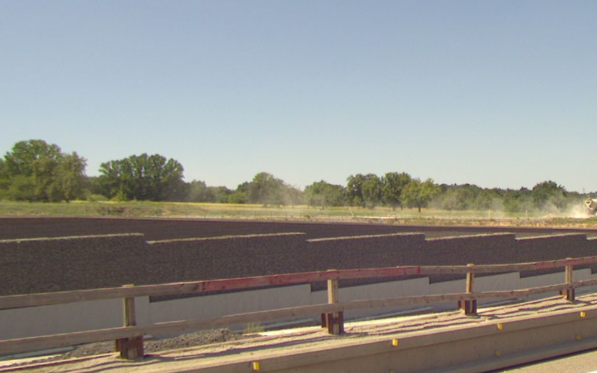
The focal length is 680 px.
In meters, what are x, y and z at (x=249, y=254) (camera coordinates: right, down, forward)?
(-2.71, 3.77, 39.63)

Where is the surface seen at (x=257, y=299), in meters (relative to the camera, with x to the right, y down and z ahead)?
(-2.23, 6.28, 39.40)

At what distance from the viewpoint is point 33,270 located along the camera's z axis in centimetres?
3346

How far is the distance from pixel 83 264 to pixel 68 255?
0.81 meters

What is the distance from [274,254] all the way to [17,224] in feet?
158

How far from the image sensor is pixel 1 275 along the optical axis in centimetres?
3274

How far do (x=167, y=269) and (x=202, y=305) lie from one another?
267 cm

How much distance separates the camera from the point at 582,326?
25.8 ft

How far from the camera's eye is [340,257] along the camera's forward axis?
4307cm

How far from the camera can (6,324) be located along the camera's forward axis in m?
32.5

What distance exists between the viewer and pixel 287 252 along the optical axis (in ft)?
134

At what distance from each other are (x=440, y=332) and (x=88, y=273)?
26.1 meters

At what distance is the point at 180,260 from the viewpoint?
37364mm

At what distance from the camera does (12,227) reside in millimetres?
78402

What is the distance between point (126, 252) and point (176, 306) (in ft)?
12.3

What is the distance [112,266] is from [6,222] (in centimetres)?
4821

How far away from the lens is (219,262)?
38555 mm

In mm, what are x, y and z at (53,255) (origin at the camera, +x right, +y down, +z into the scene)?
(-11511, 3194, 33991)
